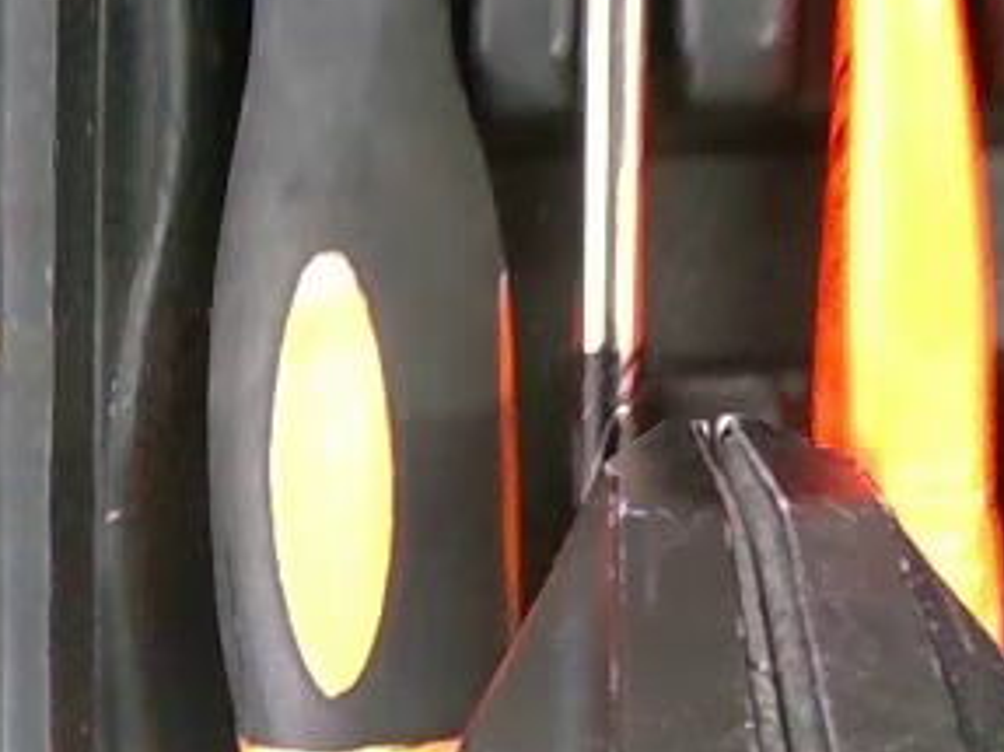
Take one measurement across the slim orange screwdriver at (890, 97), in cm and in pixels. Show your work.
Physical size ≈ 1.0 cm
Endpoints: (834, 100), (977, 94)
Apparent size = sqrt((977 - 834)^2 + (100 - 94)^2) = 143 px
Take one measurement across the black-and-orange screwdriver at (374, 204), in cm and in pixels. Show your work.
Physical size ≈ 2.0 cm
Endpoints: (229, 204), (491, 204)
Apparent size = 491 - 229 = 262 px
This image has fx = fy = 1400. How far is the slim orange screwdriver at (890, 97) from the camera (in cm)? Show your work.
Distance from the camera = focal length * physical size / apparent size = 1400 * 1.0 / 143 = 9.8 cm
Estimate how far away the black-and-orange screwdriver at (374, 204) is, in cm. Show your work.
Distance from the camera = focal length * physical size / apparent size = 1400 * 2.0 / 262 = 10.7 cm
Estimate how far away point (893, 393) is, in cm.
9.5
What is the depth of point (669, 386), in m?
0.117
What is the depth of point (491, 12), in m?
0.109
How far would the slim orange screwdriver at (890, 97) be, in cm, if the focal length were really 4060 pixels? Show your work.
Distance from the camera = focal length * physical size / apparent size = 4060 * 1.0 / 143 = 28.4 cm
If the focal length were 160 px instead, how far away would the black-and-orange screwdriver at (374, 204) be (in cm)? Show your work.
Distance from the camera = focal length * physical size / apparent size = 160 * 2.0 / 262 = 1.2 cm
